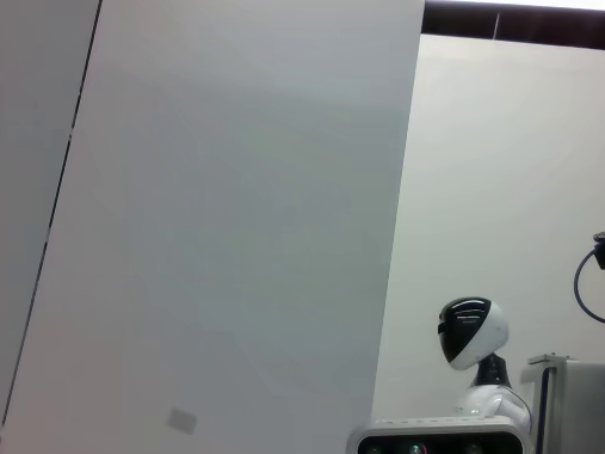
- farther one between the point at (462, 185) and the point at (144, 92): point at (462, 185)
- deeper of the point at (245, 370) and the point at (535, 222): point at (535, 222)
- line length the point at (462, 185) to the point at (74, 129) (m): 2.21
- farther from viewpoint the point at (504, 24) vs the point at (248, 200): point at (504, 24)
